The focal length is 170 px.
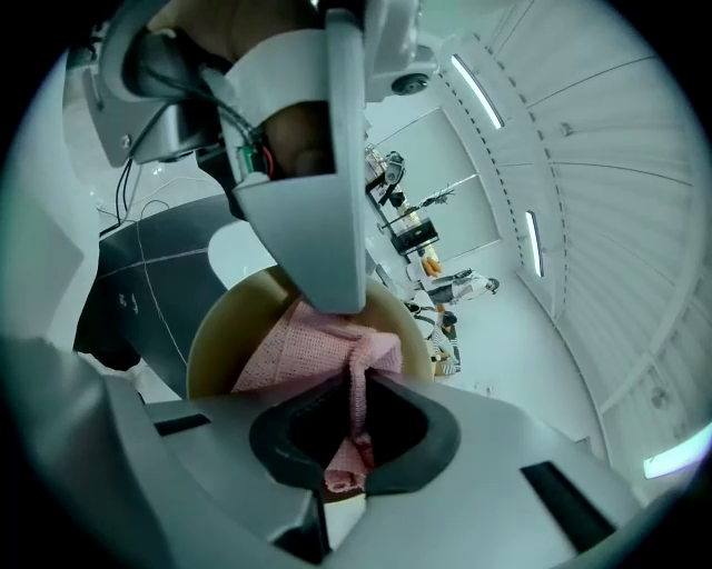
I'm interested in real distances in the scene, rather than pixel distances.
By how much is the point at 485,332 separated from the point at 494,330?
194mm

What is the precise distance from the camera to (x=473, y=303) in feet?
12.27

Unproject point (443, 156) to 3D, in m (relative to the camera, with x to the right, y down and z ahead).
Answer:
(1.791, -2.763, 2.863)

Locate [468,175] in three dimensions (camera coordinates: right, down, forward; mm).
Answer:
(2384, -2402, 2905)

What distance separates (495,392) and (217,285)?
3.35m

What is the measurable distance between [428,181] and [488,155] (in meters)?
1.46

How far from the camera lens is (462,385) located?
7.490 ft

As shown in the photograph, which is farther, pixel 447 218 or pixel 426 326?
pixel 447 218

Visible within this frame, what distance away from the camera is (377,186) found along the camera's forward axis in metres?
3.60

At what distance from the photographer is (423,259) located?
3939 millimetres

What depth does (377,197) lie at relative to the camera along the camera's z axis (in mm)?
3715

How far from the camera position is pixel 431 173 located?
10.335 feet

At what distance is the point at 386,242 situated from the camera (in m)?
3.74

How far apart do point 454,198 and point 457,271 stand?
74.64 inches

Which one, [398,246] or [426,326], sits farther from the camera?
[398,246]

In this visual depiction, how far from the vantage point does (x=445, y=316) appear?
169.5 cm

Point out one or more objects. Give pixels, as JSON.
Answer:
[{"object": "pink cloth", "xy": [323, 345]}, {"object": "bowl", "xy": [217, 340]}]

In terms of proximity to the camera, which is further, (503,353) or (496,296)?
(496,296)
